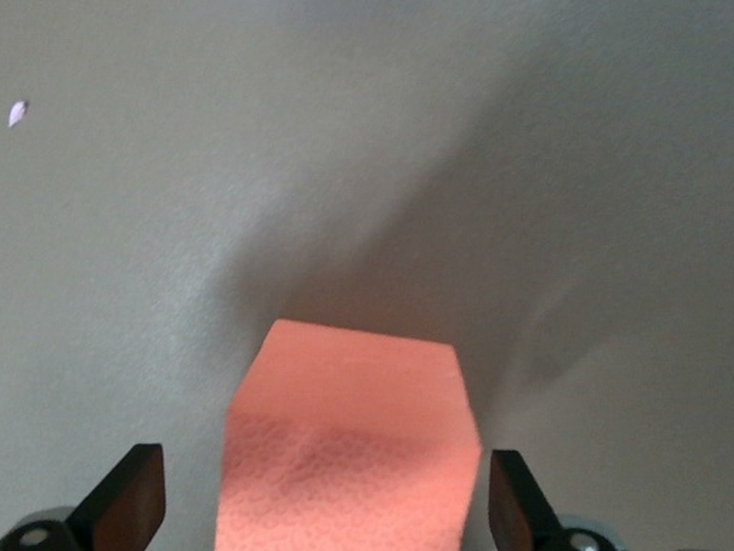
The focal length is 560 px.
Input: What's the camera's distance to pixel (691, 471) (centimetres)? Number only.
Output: 19.4
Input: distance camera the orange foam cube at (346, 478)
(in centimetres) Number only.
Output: 13.1
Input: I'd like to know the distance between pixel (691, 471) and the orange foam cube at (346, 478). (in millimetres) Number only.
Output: 135
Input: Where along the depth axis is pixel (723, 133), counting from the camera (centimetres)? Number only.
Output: 16.7
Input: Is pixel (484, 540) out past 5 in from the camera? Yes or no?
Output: yes
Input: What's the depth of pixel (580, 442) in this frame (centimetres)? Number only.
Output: 19.3
